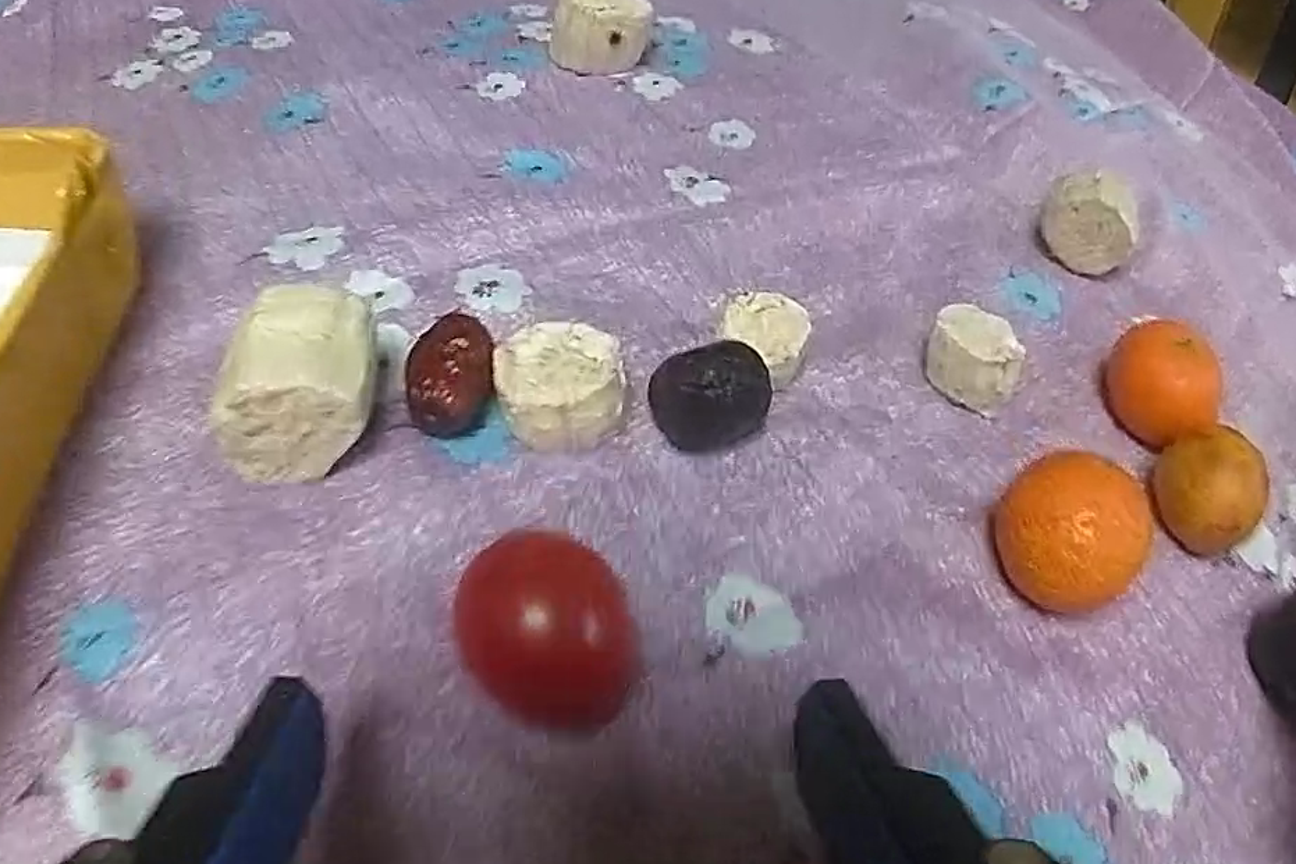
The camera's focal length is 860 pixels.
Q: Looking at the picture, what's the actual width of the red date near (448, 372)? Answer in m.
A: Best guess: 0.018 m.
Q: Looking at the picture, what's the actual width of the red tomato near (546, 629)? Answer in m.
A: Best guess: 0.028 m.
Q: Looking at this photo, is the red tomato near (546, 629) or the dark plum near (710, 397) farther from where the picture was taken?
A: The dark plum is the more distant one.
